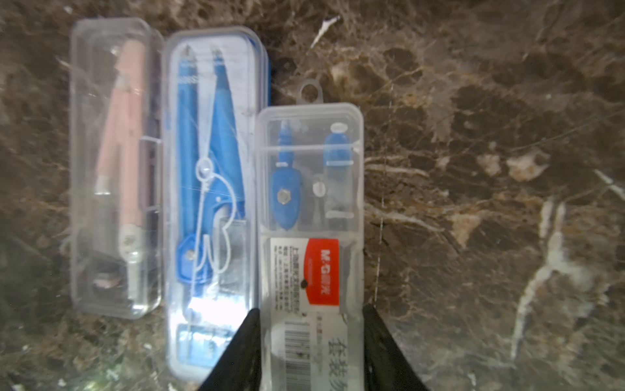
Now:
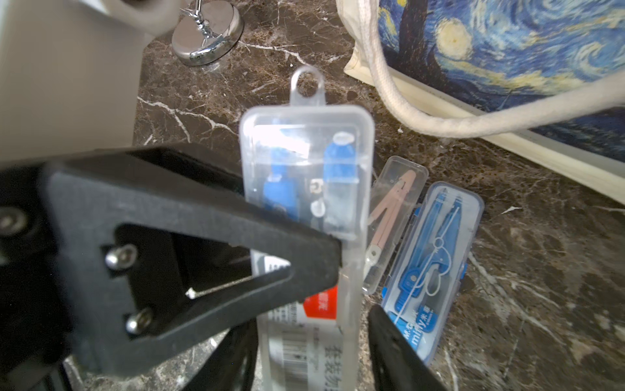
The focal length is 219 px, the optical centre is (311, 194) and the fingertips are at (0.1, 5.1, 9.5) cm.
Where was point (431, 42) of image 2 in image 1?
out of view
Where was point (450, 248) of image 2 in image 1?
[227, 169]
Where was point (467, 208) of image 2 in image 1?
[234, 68]
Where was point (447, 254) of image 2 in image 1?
[225, 184]
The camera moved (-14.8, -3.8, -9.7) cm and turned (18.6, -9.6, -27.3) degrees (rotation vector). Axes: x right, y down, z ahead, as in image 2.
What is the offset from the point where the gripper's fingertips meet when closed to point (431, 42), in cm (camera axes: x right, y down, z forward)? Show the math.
In image 1: out of view, so can't triangulate
Depth by eye ≈ 17.7 cm
Right of the camera ≈ 9.8 cm
Down from the camera ≈ -11.5 cm
From the fingertips = (right, down, depth) - fingertips = (9.8, -11.5, 17.7) - (0.1, 5.1, 9.5) = (9.7, -16.6, 8.2) cm
Between the fingers? no
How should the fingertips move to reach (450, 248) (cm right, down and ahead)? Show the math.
In image 1: (227, 169)
Lens distortion: small
Without the rotation = (227, 169) rotated by (-18.6, 9.6, 27.3) degrees = (270, 212)
Parallax in x = 270 - 450 = -180 px
Pixels from centre = 270 - 311 = -41 px
Depth = (focal length × move right - pixels from centre × move ahead) / parallax = (219 × (-14.8) - (-41) × (-9.7)) / (-180) = (-3241.2 - 397.7) / (-180) = -3638.9 / (-180) = 20.2 cm
Right of the camera ≈ 12.8 cm
Down from the camera ≈ 4.7 cm
From the fingertips = (right, down, depth) - fingertips = (12.8, 4.7, 20.2) - (0.1, 5.1, 9.5) = (12.7, -0.4, 10.7) cm
Between the fingers? no
